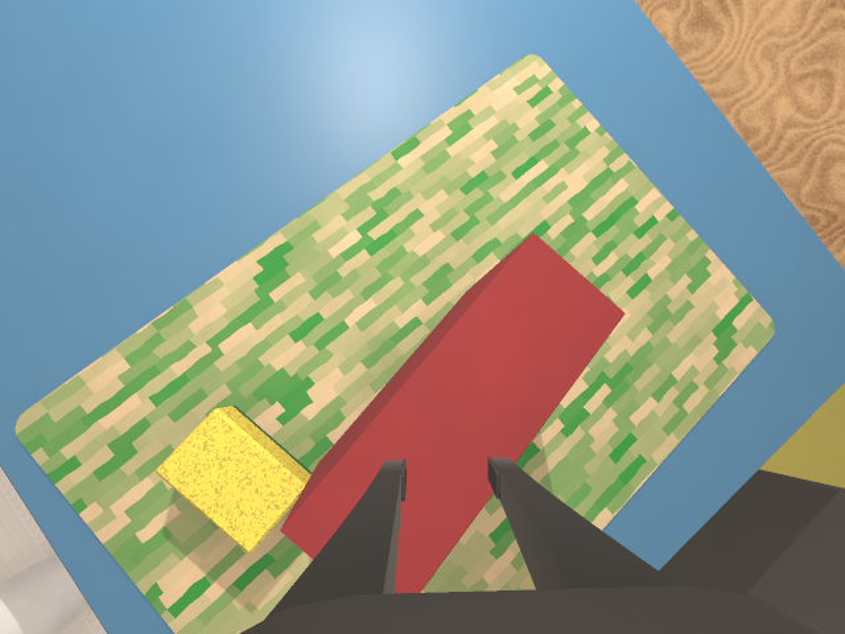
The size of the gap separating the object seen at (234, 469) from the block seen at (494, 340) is 8 millimeters.
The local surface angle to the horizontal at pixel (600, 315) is 0 degrees.
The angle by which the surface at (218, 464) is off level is 0 degrees.
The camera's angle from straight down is 12 degrees.
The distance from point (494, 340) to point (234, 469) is 204 millimeters.
